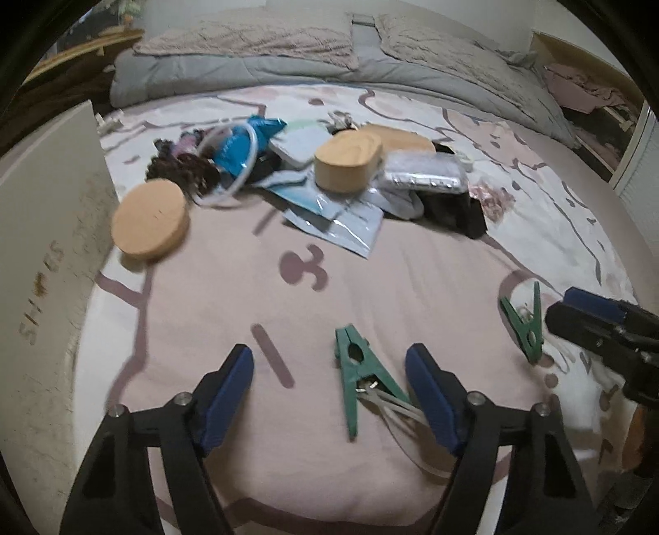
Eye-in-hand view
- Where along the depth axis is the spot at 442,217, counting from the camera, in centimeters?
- Depth: 18.8 cm.
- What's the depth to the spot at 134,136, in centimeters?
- Roughly 28.7 cm.
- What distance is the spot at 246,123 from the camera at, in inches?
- Maybe 6.9 in.
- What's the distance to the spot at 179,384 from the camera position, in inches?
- Its depth is about 4.2 in.
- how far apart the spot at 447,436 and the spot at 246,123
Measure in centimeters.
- Just about 24.1 cm.
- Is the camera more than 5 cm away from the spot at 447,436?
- Yes.
